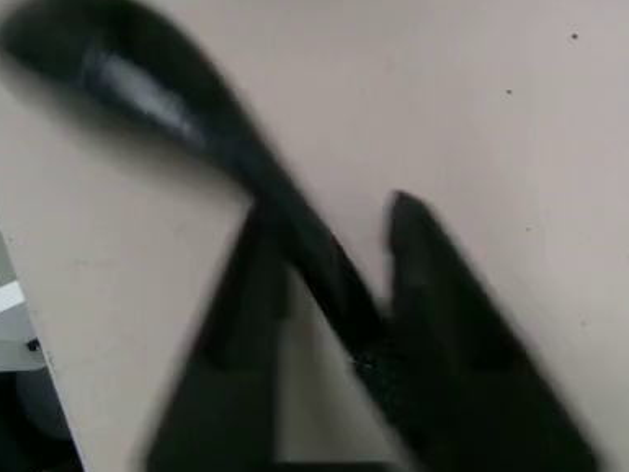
[request] Tell me the distance from the camera to the point at <182, 245>.
[reply] 11.5cm
[request] Tell me the distance from the camera to the point at <254, 35>.
[reply] 12.7cm
[request] Tell me the distance from the camera to the point at <160, 316>.
[reply] 11.2cm
[request] Tell me the distance from the camera to the point at <497, 79>.
[reply] 12.8cm
[request] Tell me the distance from the camera to the point at <446, 155>.
[reply] 12.3cm
